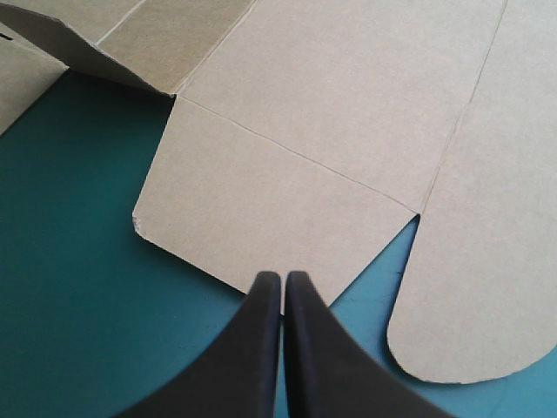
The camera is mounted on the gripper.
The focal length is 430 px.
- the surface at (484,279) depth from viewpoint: 255 millimetres
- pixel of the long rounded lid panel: (486,227)
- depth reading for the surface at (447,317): 243 millimetres
